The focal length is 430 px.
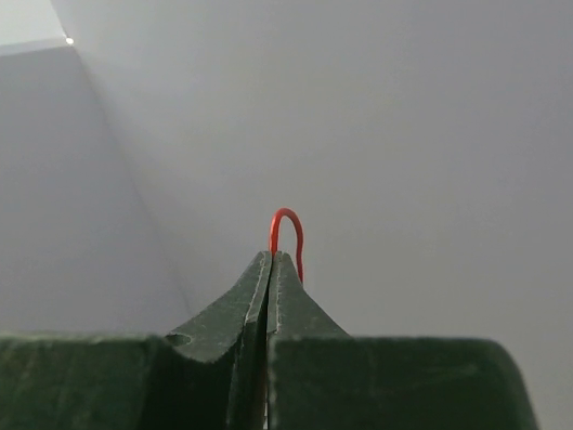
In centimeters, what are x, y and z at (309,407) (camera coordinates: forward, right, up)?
(3.1, 0.2, -1.4)

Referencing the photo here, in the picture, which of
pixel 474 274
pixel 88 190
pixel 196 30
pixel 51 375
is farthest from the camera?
pixel 88 190

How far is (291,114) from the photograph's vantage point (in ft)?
2.418

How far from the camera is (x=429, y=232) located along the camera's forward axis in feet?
2.299

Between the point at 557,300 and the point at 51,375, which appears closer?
the point at 51,375

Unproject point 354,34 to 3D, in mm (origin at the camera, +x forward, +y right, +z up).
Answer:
(623, 101, 267)

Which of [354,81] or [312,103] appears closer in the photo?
[354,81]

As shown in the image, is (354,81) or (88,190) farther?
(88,190)

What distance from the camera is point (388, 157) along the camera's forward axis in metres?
0.681

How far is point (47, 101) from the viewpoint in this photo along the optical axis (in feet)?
2.851

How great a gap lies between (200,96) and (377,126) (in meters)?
0.356

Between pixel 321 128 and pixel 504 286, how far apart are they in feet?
1.281

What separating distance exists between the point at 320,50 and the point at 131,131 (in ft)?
1.675

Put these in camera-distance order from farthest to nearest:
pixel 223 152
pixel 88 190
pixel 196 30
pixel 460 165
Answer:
pixel 88 190 > pixel 223 152 > pixel 196 30 > pixel 460 165

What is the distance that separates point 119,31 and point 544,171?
31.82 inches

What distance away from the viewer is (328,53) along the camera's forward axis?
65.6cm

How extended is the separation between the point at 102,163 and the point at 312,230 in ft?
1.687

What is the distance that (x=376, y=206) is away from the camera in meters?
0.729

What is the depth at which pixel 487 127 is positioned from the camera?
1.922 ft

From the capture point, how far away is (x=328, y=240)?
2.665 ft

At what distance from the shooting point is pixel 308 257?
856mm

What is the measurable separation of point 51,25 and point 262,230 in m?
0.717

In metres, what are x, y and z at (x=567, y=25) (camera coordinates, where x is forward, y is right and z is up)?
(0.491, 0.330, 0.223)
